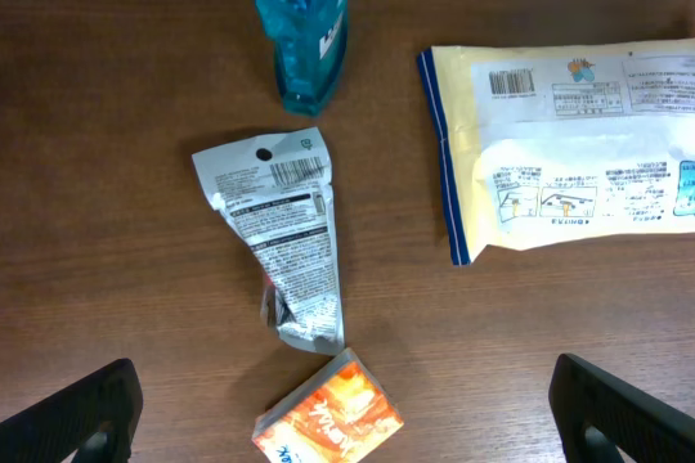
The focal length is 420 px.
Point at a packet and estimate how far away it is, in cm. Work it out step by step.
Location: (600, 140)
Edge pixels: (588, 47), (602, 235)
Size in the image = √((602 − 588)² + (235 − 47)²) = 189 px
Physical size ≈ 11.6 cm
Depth = focal length × physical size / size in the image = 420 × 11.6 / 189 = 25.8 cm
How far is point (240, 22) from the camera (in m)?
0.26
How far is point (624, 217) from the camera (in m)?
0.25
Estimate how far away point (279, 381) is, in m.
0.26
